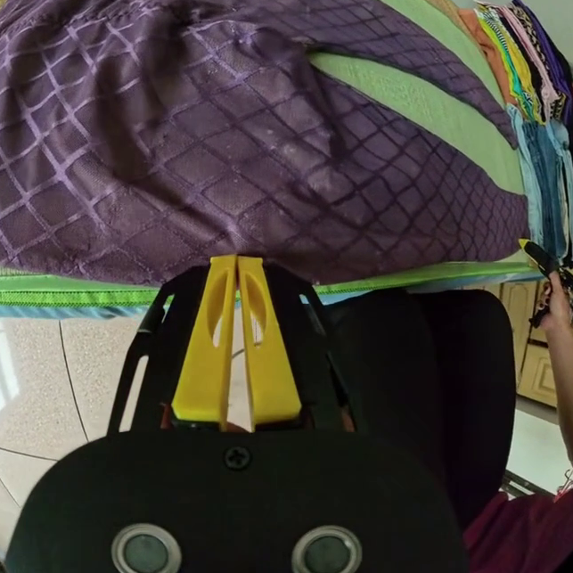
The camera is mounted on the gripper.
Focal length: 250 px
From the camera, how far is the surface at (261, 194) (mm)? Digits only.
254
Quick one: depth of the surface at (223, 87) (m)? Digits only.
0.225
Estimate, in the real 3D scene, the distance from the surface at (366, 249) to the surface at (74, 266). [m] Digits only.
0.336
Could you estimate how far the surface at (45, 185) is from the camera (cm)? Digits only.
16.1
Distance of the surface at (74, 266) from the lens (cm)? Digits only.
18.7
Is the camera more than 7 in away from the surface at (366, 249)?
yes
